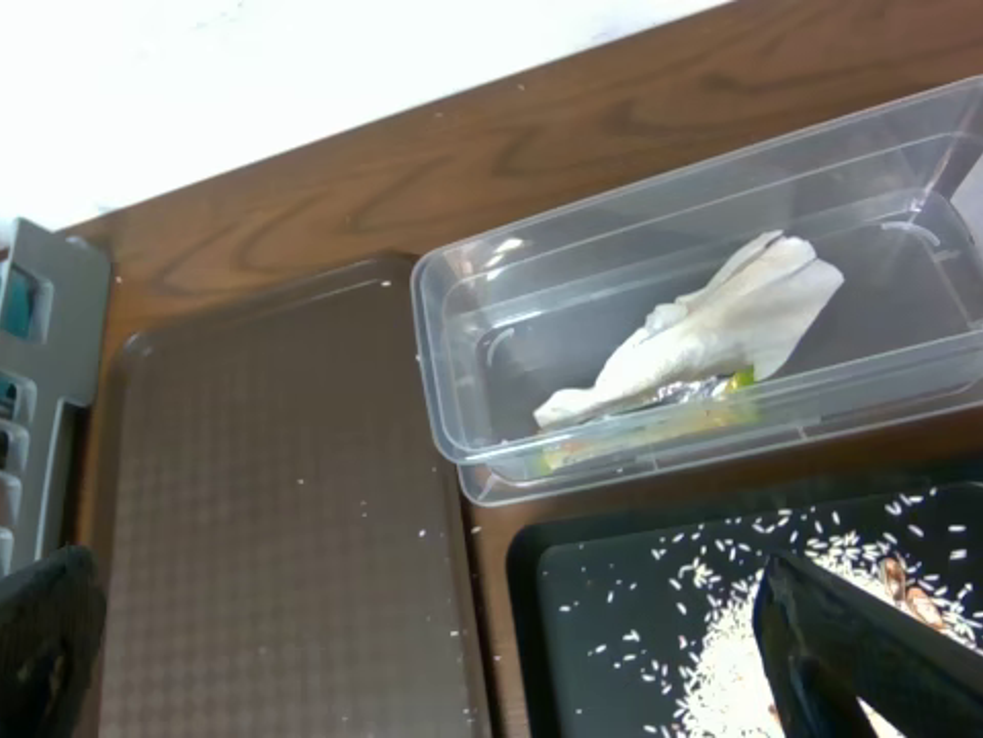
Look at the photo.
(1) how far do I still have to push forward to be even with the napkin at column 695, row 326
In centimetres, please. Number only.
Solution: 29
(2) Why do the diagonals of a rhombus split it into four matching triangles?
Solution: Its diagonals cut each other in half at right angles and all its sides are equal, so the four triangles have the same side lengths.
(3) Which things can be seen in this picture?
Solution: There is a brown tray, a clear plastic bin with a crumpled white tissue and a shiny wrapper in it, a black tray with scattered white grains, a grey holder with openings, and dark gripper fingers, all over a wood-grain surface.
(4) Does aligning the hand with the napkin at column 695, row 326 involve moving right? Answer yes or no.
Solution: Yes.
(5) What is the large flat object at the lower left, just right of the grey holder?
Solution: A brown tray
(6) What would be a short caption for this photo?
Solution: Trays and a bin on a wooden table
